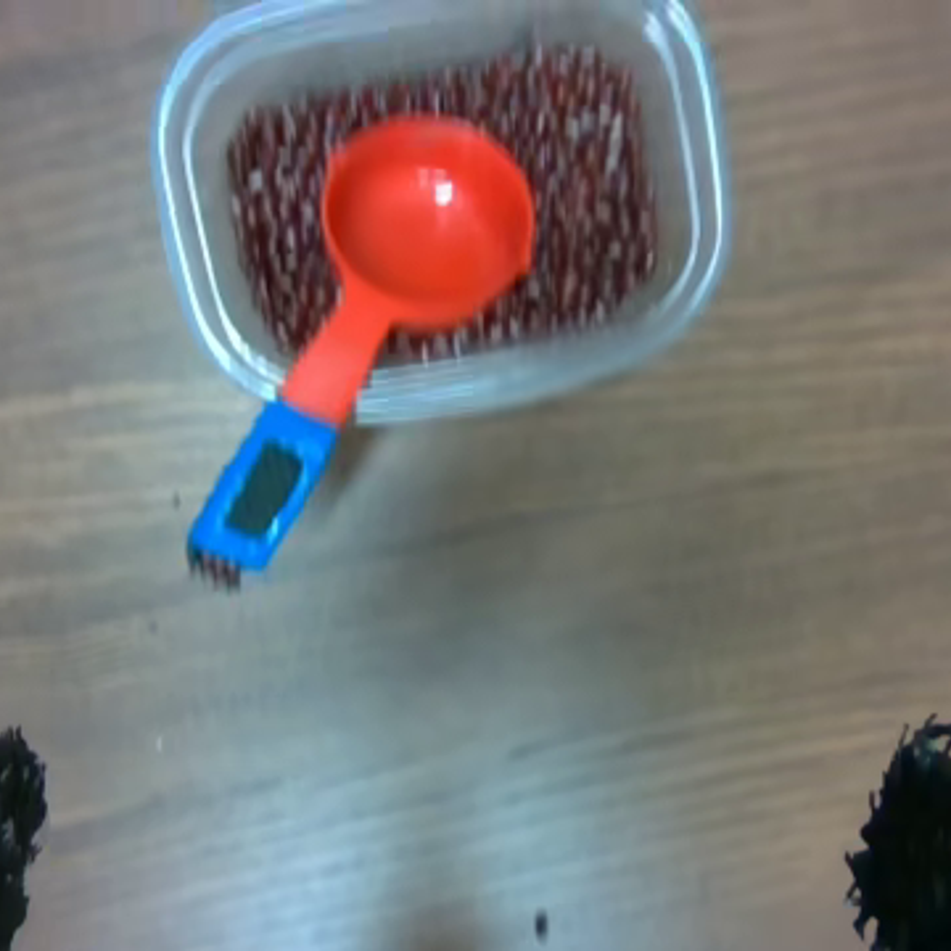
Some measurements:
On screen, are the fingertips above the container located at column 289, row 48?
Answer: no
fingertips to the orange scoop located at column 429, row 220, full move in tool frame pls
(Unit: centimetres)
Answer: 1.3 to the left / 3.0 up / 21.1 forward
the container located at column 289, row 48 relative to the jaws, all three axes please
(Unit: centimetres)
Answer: 5.1 to the left / 7.9 up / 19.5 forward
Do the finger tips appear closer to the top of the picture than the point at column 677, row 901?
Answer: yes
